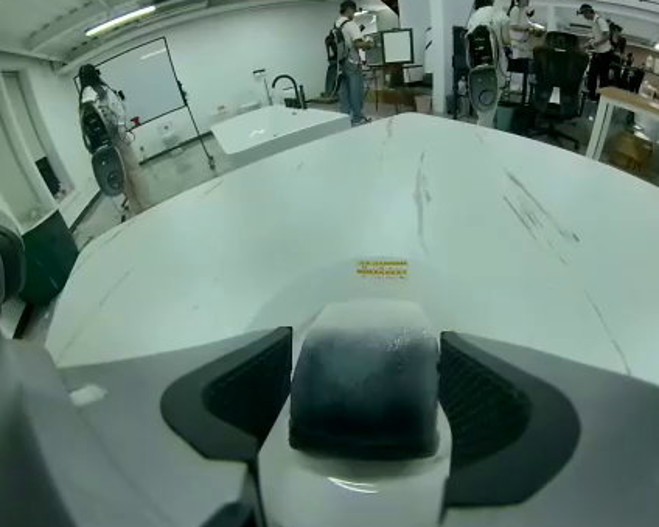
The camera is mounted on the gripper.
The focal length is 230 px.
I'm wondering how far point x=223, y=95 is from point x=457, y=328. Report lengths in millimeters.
I'd say 5959 mm.
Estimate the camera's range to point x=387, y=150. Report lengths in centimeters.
I'd say 31.3 cm.
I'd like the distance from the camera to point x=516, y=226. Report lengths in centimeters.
The depth is 16.1 cm.
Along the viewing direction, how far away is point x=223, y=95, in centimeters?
Around 419.8 cm.
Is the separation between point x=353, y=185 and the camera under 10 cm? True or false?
False.
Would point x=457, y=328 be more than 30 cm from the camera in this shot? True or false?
False.
